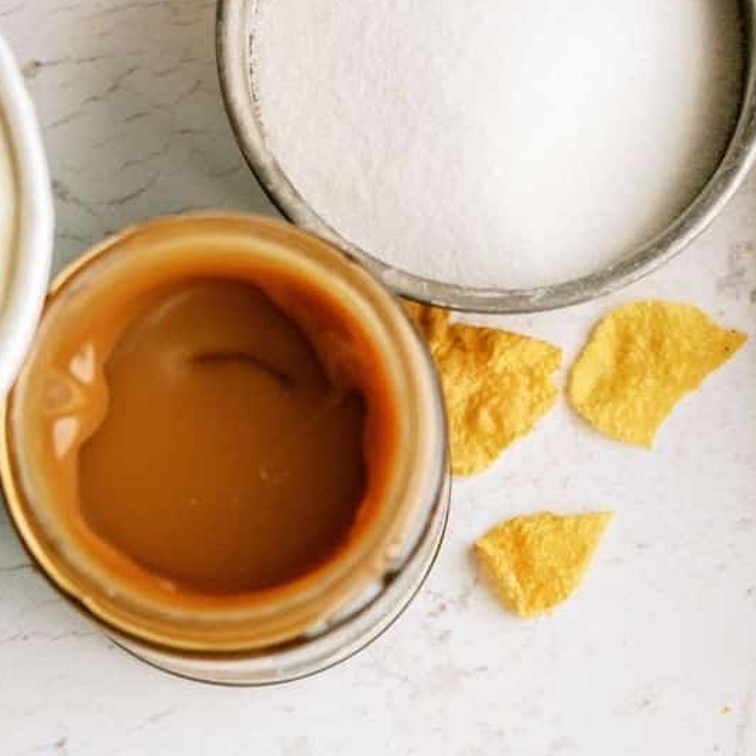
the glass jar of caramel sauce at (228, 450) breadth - 6.8 centimeters
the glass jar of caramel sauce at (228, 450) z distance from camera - 49.6 centimeters
